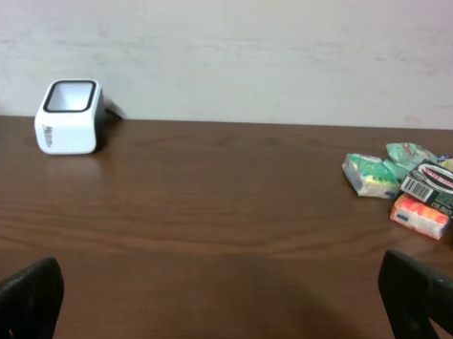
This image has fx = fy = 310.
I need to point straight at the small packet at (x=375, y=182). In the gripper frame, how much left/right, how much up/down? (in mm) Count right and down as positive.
(206, 111)
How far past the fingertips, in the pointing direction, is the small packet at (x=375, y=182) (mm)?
291
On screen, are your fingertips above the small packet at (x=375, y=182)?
no
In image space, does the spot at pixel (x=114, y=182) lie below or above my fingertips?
above
